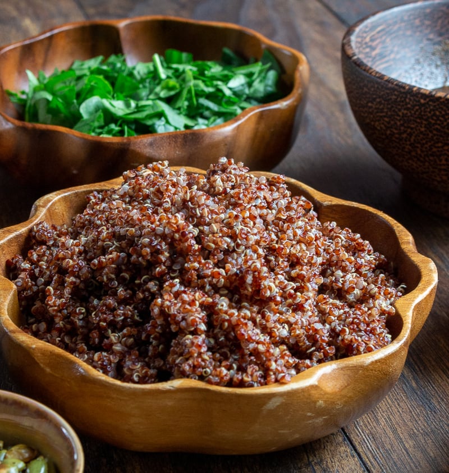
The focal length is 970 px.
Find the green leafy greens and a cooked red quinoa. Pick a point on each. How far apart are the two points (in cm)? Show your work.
Green leafy greens: pixel (147, 92), depth ≈ 46.0 cm
Cooked red quinoa: pixel (204, 281), depth ≈ 31.3 cm
Difference in the image plane ≈ 8.8 cm
Depth difference = 46.0 - 31.3 = 14.7 cm
Total distance = sqrt(difference in the image plane^2 + depth difference^2) = sqrt(8.8^2 + 14.7^2) = 17.1 cm
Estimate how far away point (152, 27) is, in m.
0.519
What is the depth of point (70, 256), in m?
0.333
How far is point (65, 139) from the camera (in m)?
0.402
